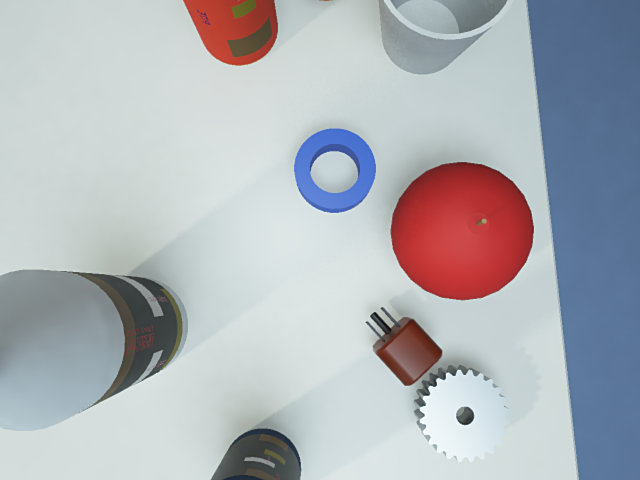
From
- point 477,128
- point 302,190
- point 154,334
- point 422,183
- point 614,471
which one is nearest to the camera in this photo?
point 154,334

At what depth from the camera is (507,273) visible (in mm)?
301

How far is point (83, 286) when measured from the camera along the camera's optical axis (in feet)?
0.751

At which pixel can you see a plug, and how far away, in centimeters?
(405, 348), 32.3 centimeters

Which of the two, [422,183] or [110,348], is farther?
[422,183]

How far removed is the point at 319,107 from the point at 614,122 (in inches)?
37.02

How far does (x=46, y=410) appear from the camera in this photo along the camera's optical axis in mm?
208

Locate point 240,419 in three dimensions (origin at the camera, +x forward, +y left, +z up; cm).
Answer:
(35.5, 5.1, -11.6)

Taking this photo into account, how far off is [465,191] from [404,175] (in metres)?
0.079

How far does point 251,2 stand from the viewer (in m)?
0.302

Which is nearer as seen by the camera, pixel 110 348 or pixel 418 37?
pixel 110 348

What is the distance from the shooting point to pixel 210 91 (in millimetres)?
375

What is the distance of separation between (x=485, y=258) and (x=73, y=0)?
325mm

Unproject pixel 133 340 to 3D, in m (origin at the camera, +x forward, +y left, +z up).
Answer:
(0.254, 0.086, -0.046)

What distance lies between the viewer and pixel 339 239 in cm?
36.6

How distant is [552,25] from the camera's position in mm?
1113

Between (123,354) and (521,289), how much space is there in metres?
0.251

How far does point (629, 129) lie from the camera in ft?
3.588
